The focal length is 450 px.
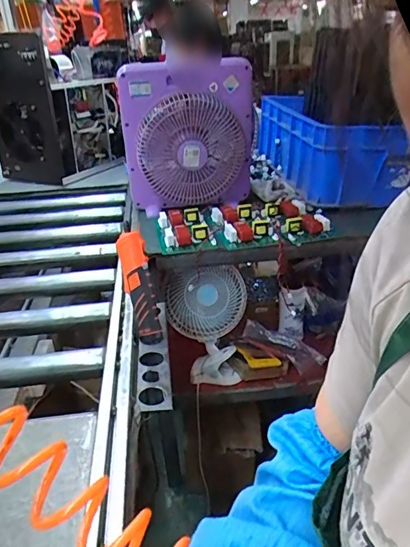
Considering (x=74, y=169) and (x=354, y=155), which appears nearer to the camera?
(x=354, y=155)

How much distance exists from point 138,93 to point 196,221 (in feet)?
1.077

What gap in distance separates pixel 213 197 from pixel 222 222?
9.5 centimetres

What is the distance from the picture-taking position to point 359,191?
108.3 centimetres

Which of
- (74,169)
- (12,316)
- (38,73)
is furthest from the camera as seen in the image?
(74,169)

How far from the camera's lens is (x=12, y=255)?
1.040 metres

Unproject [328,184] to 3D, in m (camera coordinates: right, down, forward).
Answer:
(0.292, -0.210, 1.074)

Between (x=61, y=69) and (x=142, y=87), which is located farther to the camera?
(x=61, y=69)

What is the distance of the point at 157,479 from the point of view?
4.044 feet

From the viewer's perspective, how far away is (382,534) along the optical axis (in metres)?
0.224

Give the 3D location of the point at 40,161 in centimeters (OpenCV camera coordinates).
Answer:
(-53.7, -36.4, 147.5)

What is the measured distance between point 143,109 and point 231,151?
232 mm

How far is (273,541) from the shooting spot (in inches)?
11.14

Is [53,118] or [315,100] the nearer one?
[315,100]

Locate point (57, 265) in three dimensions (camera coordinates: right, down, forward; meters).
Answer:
(-0.355, -0.018, 1.082)

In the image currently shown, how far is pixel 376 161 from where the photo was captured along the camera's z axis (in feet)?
3.496

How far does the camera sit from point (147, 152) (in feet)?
3.464

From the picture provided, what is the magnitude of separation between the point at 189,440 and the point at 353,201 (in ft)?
2.585

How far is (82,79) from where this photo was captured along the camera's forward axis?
1.562 metres

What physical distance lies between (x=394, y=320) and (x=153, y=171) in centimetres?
91.8

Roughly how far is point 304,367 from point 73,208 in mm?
797

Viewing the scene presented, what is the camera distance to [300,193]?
115.1cm

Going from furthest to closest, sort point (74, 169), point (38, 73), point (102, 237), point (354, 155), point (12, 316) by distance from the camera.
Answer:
point (74, 169) > point (38, 73) > point (102, 237) > point (354, 155) > point (12, 316)
